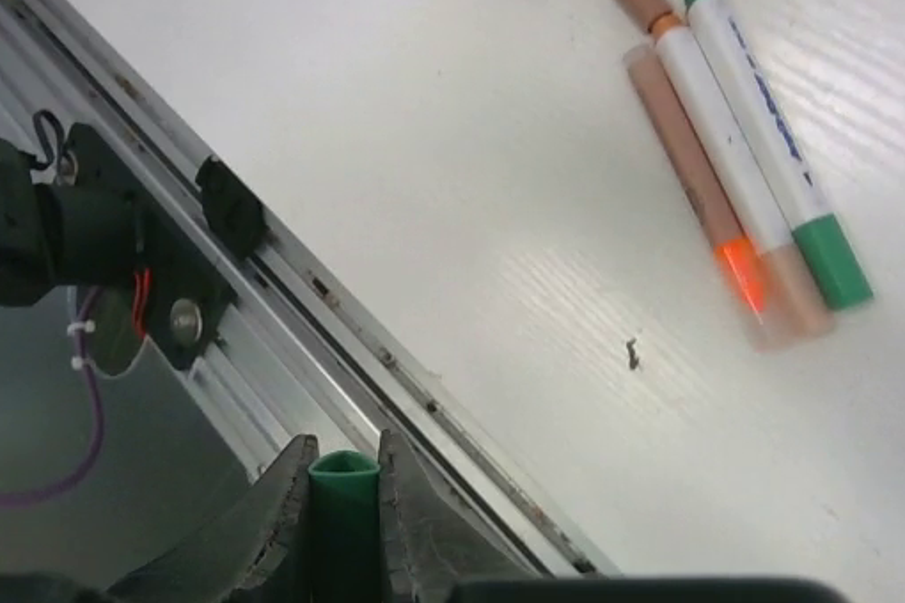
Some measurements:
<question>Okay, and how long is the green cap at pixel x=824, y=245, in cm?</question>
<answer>2.9 centimetres</answer>
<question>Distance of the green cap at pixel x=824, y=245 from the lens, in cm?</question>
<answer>22.1 centimetres</answer>
